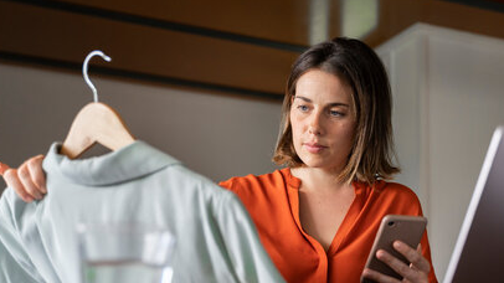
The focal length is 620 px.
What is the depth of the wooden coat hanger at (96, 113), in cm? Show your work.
Endpoints: (98, 50), (98, 144)
True size: about 14.3 cm
Apparent size = 144 - 50 = 94 px
Depth = focal length * true size / apparent size = 620 * 14.3 / 94 = 94.3 cm
